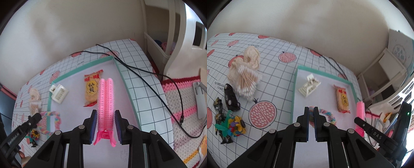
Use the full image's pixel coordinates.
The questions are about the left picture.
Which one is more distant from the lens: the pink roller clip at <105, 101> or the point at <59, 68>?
The point at <59, 68>
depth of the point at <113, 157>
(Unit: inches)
Approx. 4.7 in
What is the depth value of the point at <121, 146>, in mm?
Approx. 128 mm
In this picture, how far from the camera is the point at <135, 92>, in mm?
Approx. 175 mm
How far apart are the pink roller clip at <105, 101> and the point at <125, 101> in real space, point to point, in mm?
Approx. 69 mm
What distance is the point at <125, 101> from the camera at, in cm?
Approx. 16.9 cm
